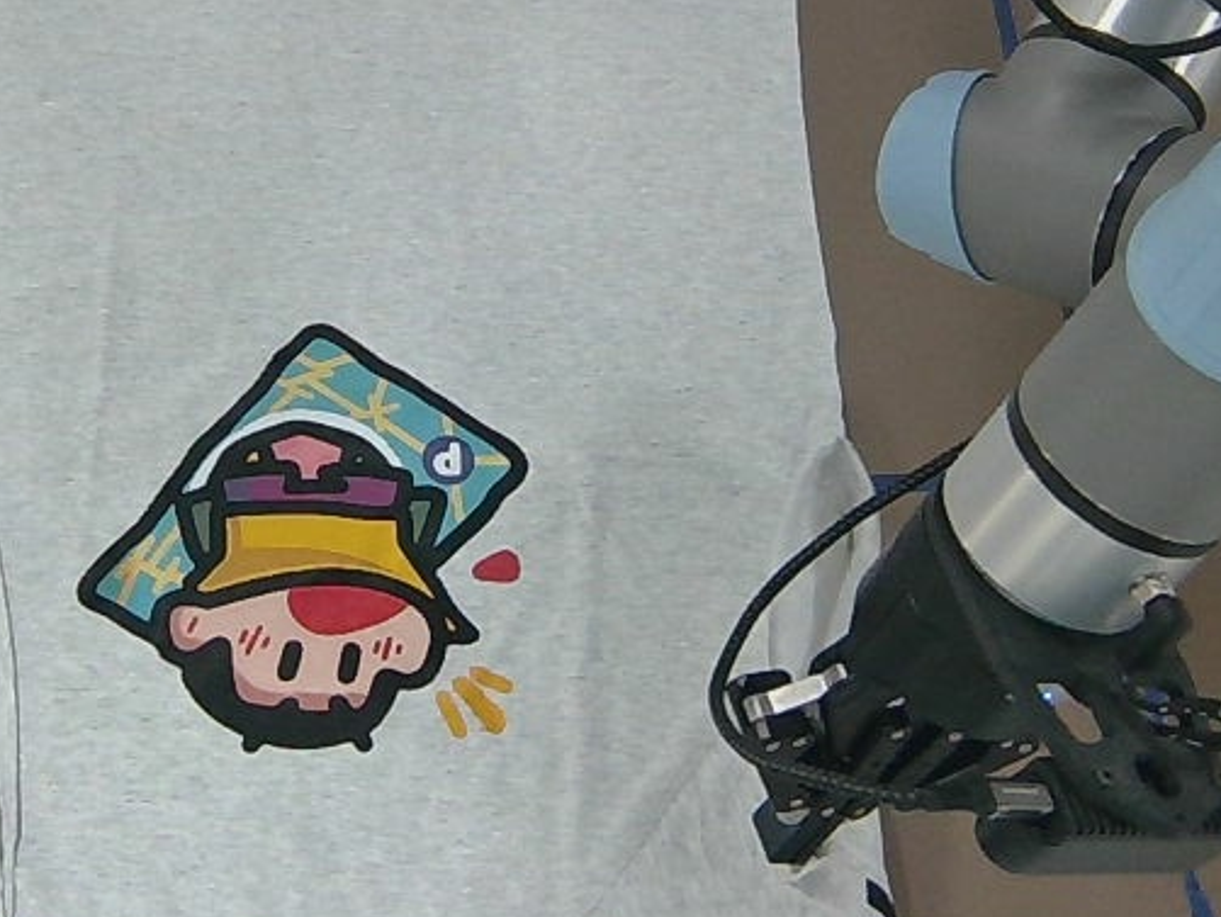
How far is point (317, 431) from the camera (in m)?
0.843
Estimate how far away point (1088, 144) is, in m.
0.603
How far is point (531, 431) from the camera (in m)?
0.848
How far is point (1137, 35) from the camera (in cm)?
61.7
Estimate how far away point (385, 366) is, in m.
0.859
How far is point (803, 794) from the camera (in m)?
0.625
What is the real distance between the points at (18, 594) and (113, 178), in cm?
22.8
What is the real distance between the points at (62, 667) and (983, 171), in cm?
47.1
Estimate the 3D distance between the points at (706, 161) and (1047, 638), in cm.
44.1
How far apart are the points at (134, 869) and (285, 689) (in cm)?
10.4
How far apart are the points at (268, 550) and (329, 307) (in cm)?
13.3
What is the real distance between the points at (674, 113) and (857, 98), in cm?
10.7
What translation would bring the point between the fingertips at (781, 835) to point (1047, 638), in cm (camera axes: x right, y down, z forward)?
5.2, -10.8, -14.3
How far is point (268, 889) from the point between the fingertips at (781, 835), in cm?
23.8
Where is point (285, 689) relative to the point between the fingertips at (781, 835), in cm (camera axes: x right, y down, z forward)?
-20.7, -2.6, 13.0
